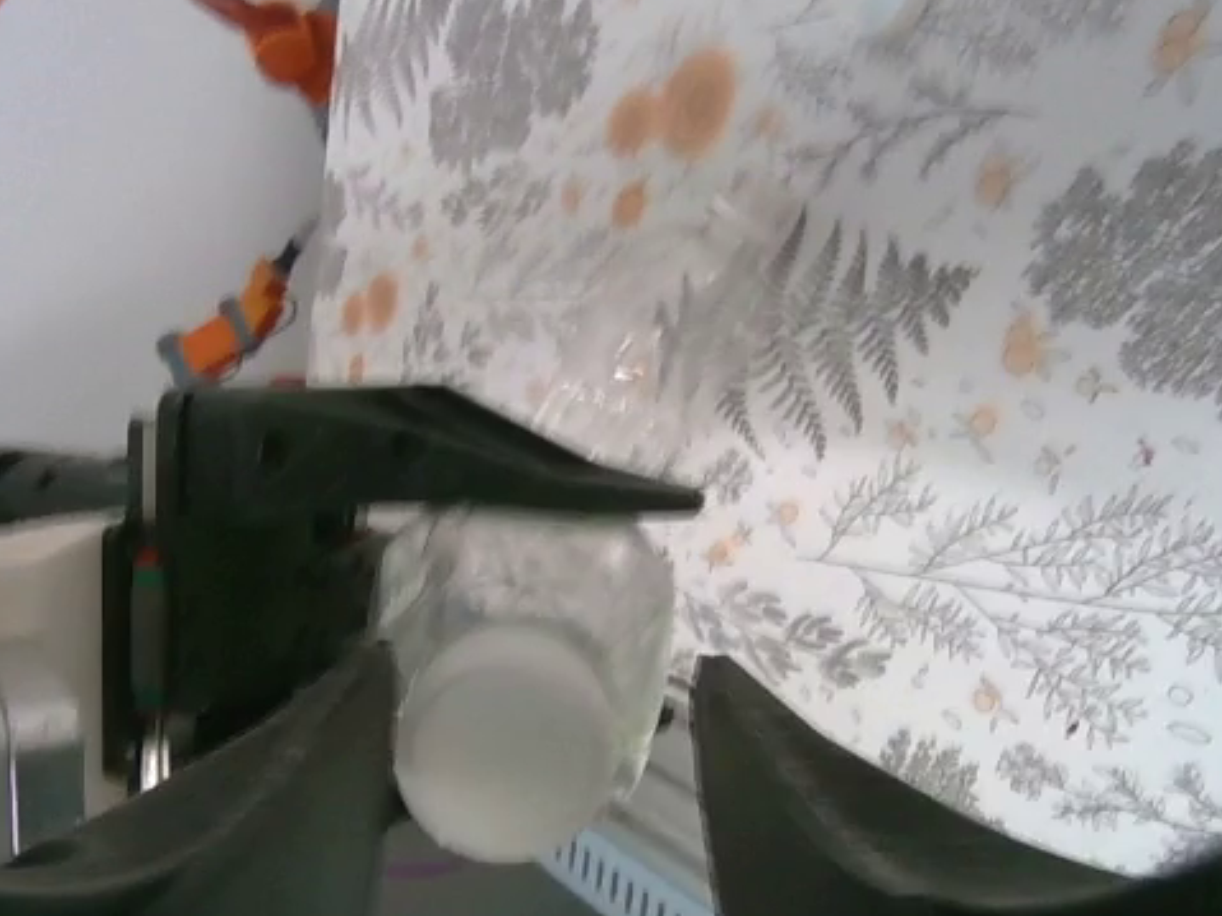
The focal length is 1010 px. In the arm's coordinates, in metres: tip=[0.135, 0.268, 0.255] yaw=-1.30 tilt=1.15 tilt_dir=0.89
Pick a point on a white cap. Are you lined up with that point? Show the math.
White cap: at (508, 738)
Spot straight below the gripper: (544, 671)
Error right in the image ≈ 0.003 m
Error up in the image ≈ -0.009 m
Image right, in the arm's axes = (cos(yaw), sin(yaw)) = (cos(-1.30), sin(-1.30)) = (0.267, -0.964)
Image up, in the arm's axes = (-sin(yaw), cos(yaw)) = (0.964, 0.267)
Move = error right × image right + error up × image up = 0.003 × (0.267, -0.964) + (-0.009) × (0.964, 0.267) = (-0.008, -0.005) m
Goal = tip + move = (0.135, 0.268) + (-0.008, -0.005) = (0.127, 0.263) m
Length of the move = √((-0.008)² + (-0.005)²) = 0.009 m
Lined up (within 0.02 m)? 0.009 < 0.02, so yes
